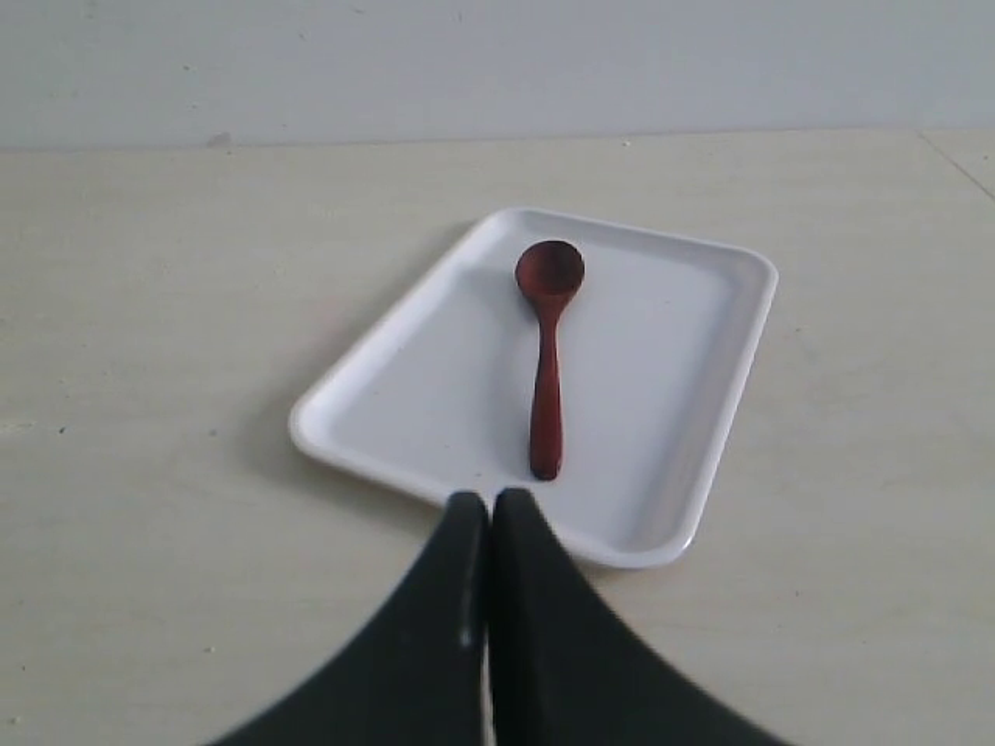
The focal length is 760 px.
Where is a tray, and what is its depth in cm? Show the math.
Location: (453, 375)
Edge pixels: (386, 312), (732, 426)
Size in the image = √((732 - 386)² + (426 - 312)²) = 364 px
Physical size ≈ 19.9 cm
Distance from the camera = focal length × physical size / size in the image = 760 × 19.9 / 364 = 41.5 cm
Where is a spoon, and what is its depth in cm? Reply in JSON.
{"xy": [544, 358], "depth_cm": 40.8}
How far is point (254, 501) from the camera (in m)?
0.34
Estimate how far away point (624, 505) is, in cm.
33.4
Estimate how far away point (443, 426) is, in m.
0.38
